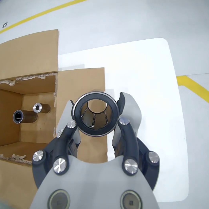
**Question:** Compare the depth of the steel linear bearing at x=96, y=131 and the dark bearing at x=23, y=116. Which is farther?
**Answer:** The dark bearing.

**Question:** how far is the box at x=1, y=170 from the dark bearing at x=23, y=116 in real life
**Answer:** 173 mm or so.

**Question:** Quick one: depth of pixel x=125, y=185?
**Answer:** It's 53 mm away.

